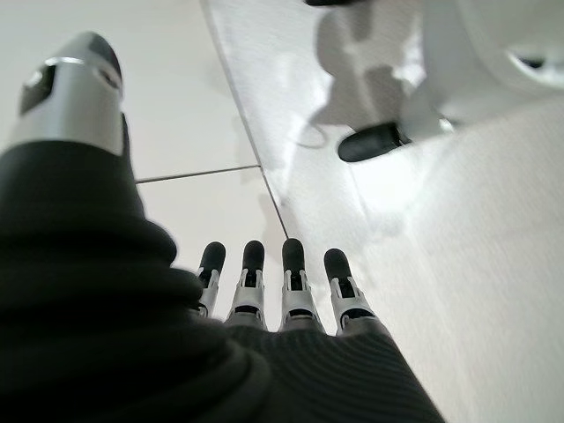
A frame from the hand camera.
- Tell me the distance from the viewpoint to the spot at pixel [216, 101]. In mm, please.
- 407 millimeters.
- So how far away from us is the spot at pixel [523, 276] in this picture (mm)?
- 532 millimeters.
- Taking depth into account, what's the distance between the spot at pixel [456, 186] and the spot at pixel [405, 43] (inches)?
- 10.9 inches.
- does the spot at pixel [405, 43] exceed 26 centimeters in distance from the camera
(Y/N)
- Y.
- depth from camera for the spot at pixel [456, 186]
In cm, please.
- 53.0 centimeters.
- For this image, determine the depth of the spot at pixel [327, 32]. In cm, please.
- 52.7 centimeters.
